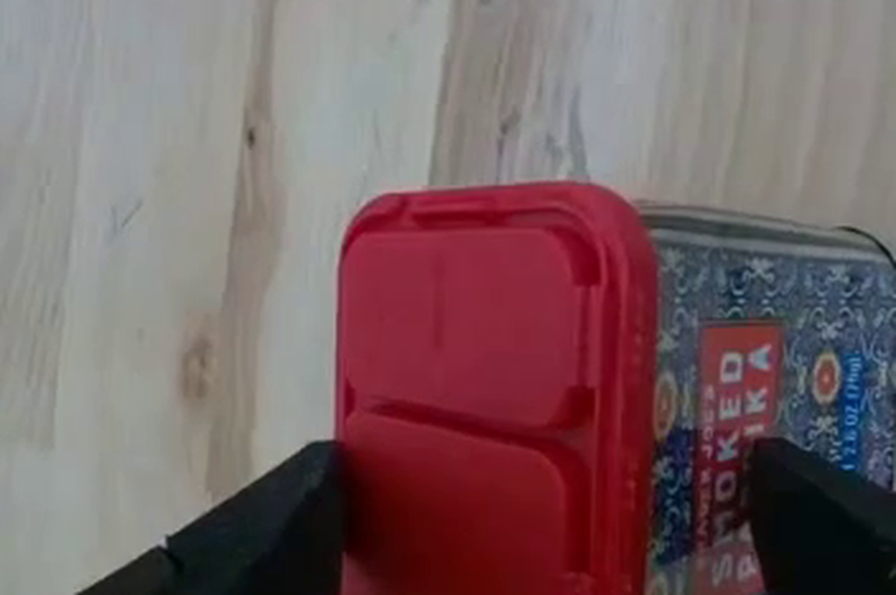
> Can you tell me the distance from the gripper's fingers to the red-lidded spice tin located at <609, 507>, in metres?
0.03m
